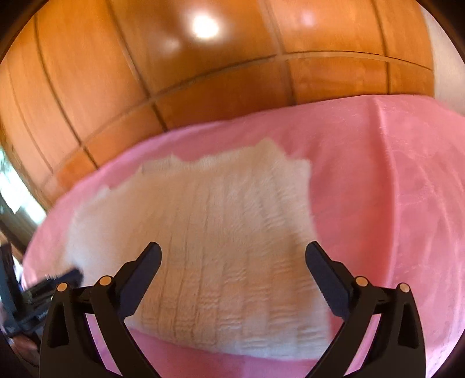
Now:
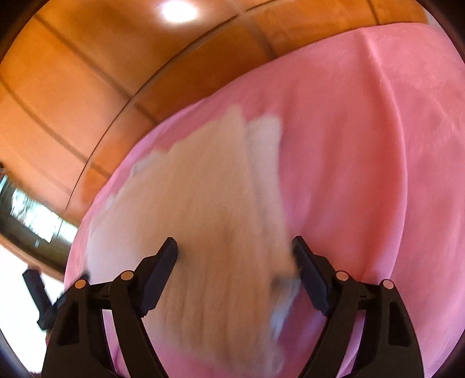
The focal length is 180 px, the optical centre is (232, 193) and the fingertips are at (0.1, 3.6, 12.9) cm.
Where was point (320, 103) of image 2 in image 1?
[338, 155]
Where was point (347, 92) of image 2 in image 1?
[359, 151]
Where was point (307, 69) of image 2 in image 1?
[327, 123]
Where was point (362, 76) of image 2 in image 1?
[371, 139]
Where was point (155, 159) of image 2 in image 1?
[173, 165]
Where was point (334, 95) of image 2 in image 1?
[349, 151]
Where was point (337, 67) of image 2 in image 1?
[353, 128]
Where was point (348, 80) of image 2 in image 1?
[360, 142]
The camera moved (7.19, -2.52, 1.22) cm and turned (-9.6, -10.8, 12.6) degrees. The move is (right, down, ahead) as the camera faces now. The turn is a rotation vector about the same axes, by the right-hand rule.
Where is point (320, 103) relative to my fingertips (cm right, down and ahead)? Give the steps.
In image 1: (338, 155)
Lens distortion: too large to triangulate
Depth by eye ≈ 15.7 cm
Right of the camera ≈ 9.3 cm
Down from the camera ≈ -9.6 cm
From the fingertips = (right, down, depth) − fingertips = (9.3, -9.6, 15.7) − (0.1, 3.6, 12.9) = (9.2, -13.2, 2.8) cm
Between the fingers? no
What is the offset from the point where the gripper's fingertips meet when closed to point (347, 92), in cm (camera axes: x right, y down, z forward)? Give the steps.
In image 1: (359, 151)
Lens distortion: too large to triangulate
Depth by eye ≈ 14.5 cm
Right of the camera ≈ 12.7 cm
Down from the camera ≈ -11.1 cm
From the fingertips = (right, down, depth) − fingertips = (12.7, -11.1, 14.5) − (0.1, 3.6, 12.9) = (12.6, -14.7, 1.6) cm
Between the fingers? no
